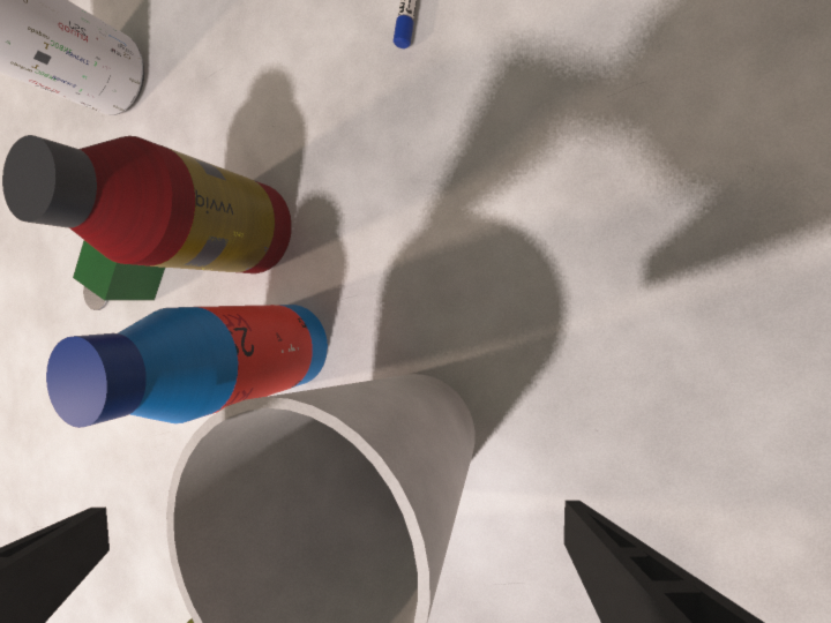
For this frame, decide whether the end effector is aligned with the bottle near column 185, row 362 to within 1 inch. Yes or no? No.
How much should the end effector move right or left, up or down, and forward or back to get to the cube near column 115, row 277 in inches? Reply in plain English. 6.3 inches to the left, 2.1 inches up and 6.5 inches forward from the fingertips.
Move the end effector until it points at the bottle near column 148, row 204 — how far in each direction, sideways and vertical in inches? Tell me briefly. 3.4 inches to the left and 3.2 inches up, roughly.
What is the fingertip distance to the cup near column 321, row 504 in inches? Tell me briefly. Roughly 3.8 inches.
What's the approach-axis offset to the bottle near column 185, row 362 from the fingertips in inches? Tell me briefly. Roughly 2.5 inches.
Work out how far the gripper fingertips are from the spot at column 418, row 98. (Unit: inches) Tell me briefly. Estimated at 7.8 inches.
